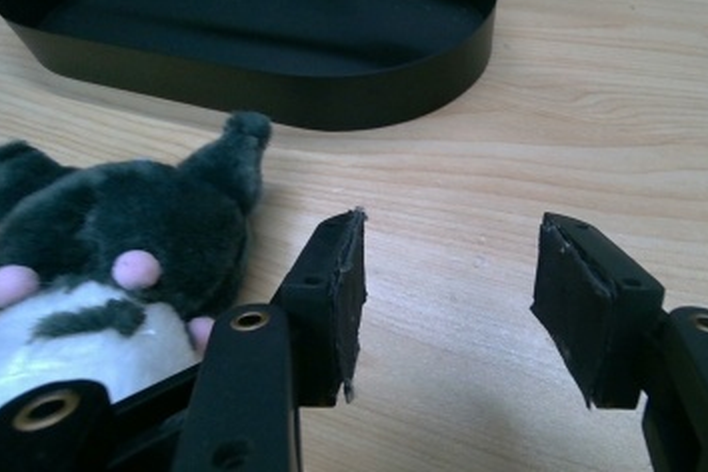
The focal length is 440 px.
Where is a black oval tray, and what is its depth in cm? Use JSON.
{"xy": [341, 61], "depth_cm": 23.8}
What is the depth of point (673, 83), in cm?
21.8
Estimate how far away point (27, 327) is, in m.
0.10
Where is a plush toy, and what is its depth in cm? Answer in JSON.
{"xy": [123, 235], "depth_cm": 11.6}
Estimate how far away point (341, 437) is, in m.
0.12
